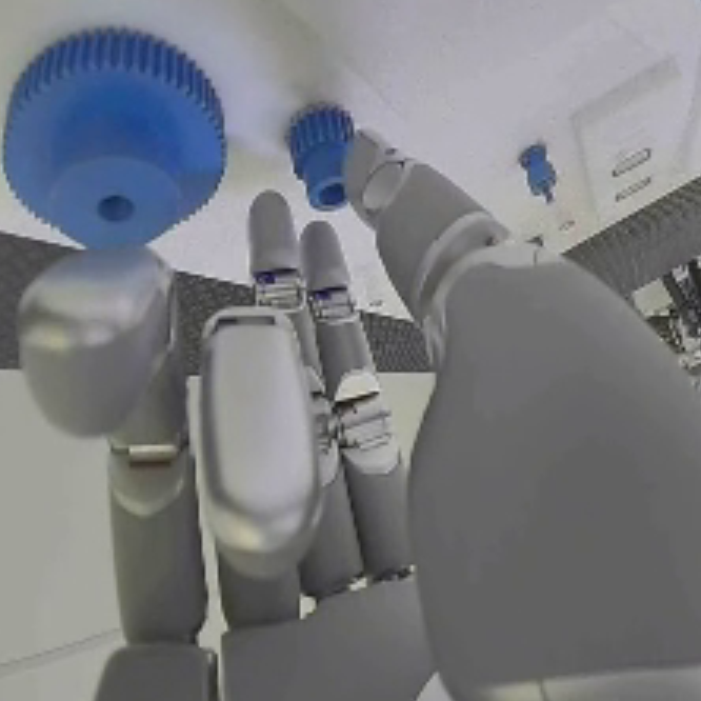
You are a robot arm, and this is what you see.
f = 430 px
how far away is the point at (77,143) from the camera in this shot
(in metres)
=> 0.086
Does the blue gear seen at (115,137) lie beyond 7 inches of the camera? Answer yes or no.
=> no
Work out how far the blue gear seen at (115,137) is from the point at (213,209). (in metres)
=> 0.068
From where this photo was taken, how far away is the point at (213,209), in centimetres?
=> 15.8
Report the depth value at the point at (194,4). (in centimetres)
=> 8.4
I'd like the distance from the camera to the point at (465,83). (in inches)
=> 5.0
